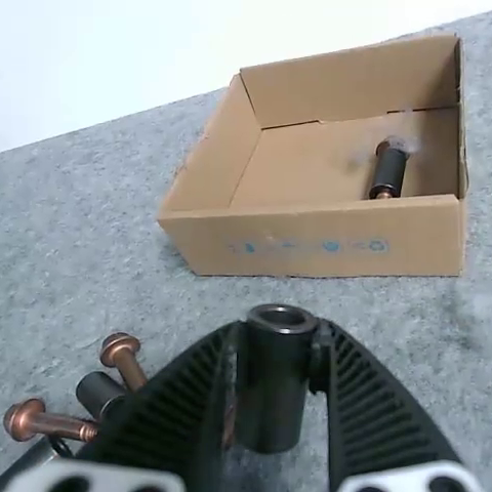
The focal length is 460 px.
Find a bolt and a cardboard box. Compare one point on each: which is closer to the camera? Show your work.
Bolt: at (27, 419), depth ≈ 22.9 cm
Cardboard box: at (312, 115), depth ≈ 35.0 cm
Comparison: 22.9 < 35.0
Answer: bolt
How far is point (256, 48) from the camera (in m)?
0.42
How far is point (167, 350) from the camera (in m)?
0.25
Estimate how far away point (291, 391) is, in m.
0.12
